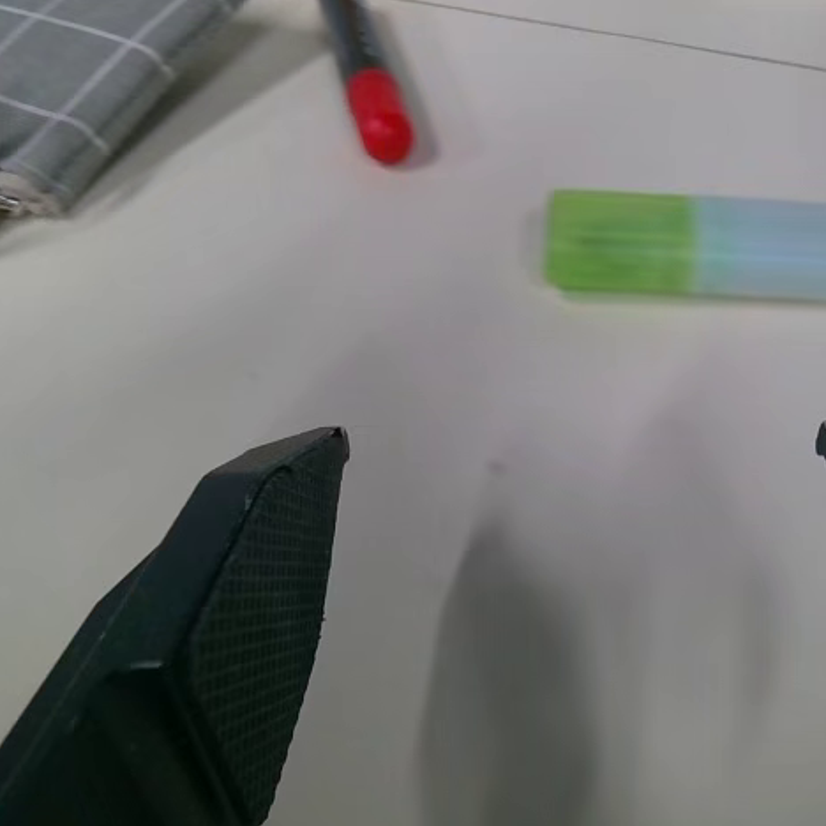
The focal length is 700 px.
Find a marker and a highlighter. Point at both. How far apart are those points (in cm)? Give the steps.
Marker: at (366, 85), depth ≈ 20.9 cm
Highlighter: at (786, 255), depth ≈ 16.2 cm
Offset in the image plane ≈ 12.5 cm
Depth offset = 20.9 - 16.2 = 4.7 cm
Straight-line distance = sqrt(offset in the image plane^2 + depth offset^2) = sqrt(12.5^2 + 4.7^2) = 13.4 cm
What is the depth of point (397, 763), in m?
0.11
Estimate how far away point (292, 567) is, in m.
0.08
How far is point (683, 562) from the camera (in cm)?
13.3
